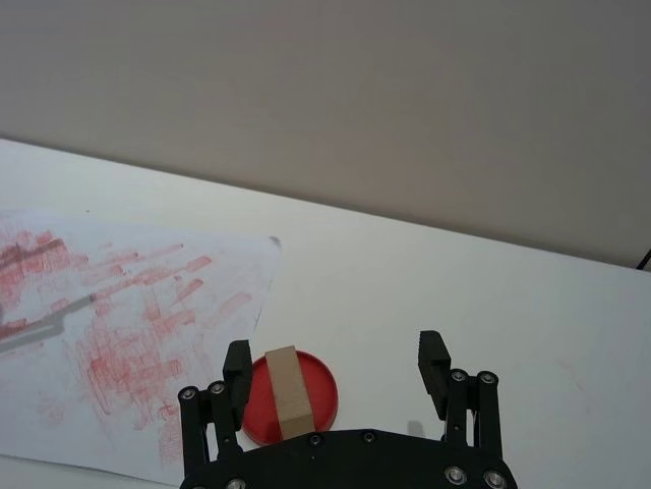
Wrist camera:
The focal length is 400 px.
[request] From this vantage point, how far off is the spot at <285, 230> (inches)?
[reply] approximately 15.0 inches
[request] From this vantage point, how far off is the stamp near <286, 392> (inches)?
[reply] approximately 8.8 inches
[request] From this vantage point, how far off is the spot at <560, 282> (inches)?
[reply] approximately 13.4 inches
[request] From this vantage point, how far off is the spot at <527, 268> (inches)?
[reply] approximately 13.8 inches
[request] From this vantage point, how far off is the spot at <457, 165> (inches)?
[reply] approximately 13.5 inches
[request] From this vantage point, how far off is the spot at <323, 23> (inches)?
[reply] approximately 11.7 inches
